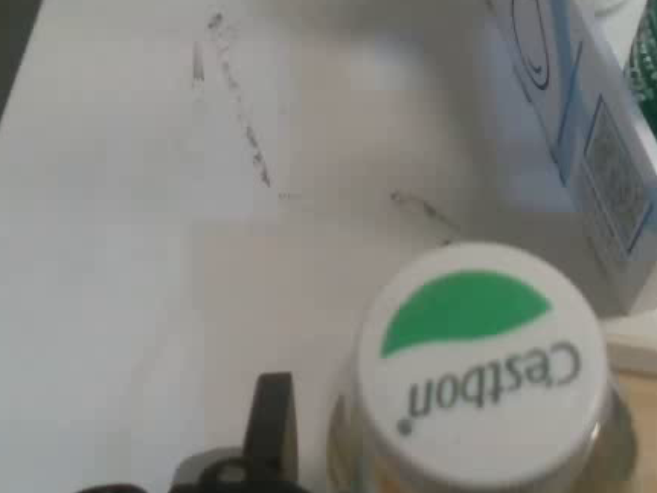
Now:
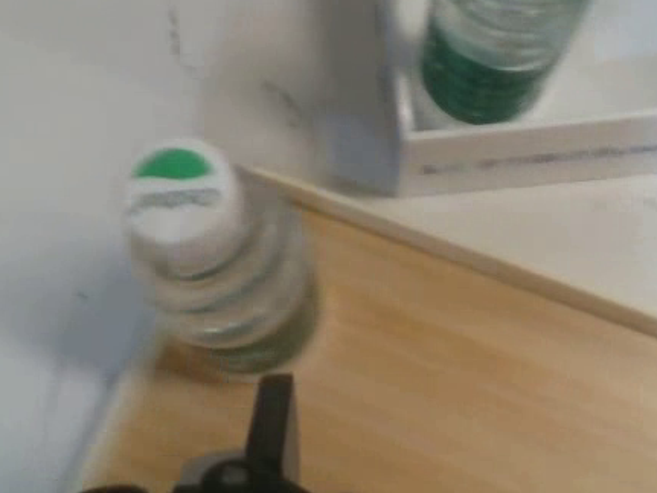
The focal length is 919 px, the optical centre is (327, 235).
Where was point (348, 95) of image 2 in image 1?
[511, 188]
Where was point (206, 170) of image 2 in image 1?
[541, 305]
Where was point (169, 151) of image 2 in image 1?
[444, 282]
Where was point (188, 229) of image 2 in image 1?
[537, 446]
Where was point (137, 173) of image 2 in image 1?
[390, 341]
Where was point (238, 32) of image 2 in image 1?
[340, 138]
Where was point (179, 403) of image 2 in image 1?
out of view
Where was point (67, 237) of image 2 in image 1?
[163, 466]
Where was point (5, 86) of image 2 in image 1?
[42, 271]
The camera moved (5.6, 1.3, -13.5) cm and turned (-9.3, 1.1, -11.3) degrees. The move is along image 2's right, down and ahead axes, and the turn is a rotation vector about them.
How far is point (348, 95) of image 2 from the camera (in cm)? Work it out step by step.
Same point in image 1: (511, 188)
Lens distortion: small
Corrected for the turn = (511, 188) rotated by (9.3, -1.1, 11.3) degrees = (517, 74)
Shift in x = 517 - 348 = 169 px
Pixels from centre = 517 - 327 = 190 px
Depth = (focal length * move right - pixels from centre * move ahead) / shift = (919 * 5.6 - 190 * (-13.5)) / 169 = (5146.4 - (-2565)) / 169 = 7711.4 / 169 = 45.6 cm
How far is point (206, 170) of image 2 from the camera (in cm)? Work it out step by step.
Same point in image 1: (541, 305)
Lens distortion: small
Corrected for the turn = (541, 305) rotated by (9.3, -1.1, 11.3) degrees = (519, 195)
Shift in x = 519 - 206 = 313 px
Pixels from centre = 519 - 327 = 192 px
Depth = (focal length * move right - pixels from centre * move ahead) / shift = (919 * 5.6 - 192 * (-13.5)) / 313 = (5146.4 - (-2592)) / 313 = 7738.4 / 313 = 24.7 cm
